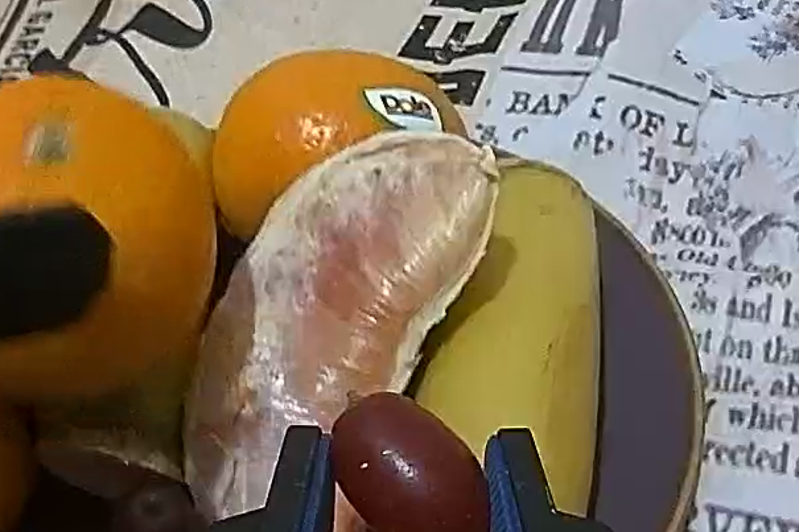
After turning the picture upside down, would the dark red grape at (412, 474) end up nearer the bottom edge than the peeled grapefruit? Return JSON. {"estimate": "no"}
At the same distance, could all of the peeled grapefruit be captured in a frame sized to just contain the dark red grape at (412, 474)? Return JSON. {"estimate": "no"}
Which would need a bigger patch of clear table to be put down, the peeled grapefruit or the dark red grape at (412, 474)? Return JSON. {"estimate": "the peeled grapefruit"}
